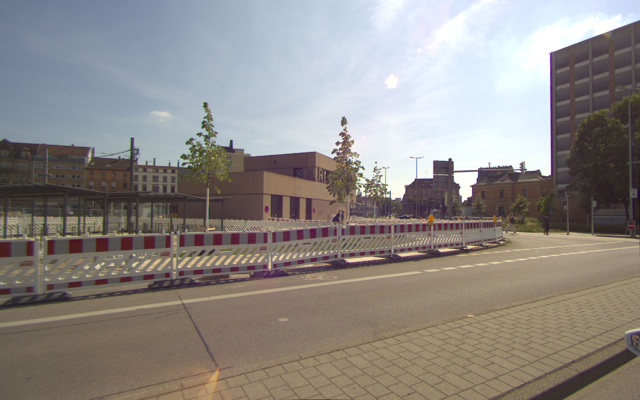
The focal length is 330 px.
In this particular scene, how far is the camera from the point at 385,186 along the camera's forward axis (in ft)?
94.1

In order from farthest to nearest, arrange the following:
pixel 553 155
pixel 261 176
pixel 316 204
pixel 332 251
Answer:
pixel 553 155 → pixel 316 204 → pixel 261 176 → pixel 332 251

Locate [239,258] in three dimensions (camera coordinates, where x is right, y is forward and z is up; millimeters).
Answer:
(-2487, 9792, -1618)

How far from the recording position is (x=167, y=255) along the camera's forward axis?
1135 centimetres

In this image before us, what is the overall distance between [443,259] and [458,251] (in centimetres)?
243

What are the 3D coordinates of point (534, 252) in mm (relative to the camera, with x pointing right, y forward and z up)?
(7625, 11818, -1715)

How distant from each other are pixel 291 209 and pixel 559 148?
249 feet

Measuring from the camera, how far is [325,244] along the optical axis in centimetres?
1517

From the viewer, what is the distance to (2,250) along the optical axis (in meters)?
5.49

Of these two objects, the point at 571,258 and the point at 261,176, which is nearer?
the point at 571,258

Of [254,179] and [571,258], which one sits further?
[254,179]

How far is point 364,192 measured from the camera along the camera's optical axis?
29.4m

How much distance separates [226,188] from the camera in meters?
26.6

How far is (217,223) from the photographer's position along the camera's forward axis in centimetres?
2254

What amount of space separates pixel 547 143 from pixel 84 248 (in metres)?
90.9

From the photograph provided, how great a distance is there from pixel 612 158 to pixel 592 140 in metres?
3.57

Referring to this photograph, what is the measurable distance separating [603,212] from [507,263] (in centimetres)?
6519

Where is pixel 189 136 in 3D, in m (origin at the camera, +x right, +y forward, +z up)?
(-5.19, 12.85, 2.47)

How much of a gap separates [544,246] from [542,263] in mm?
5609

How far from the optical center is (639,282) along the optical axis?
5.96m

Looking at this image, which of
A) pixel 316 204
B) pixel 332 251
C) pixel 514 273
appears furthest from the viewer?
pixel 316 204

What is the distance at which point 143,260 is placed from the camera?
985 cm

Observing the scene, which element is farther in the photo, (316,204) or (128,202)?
(316,204)
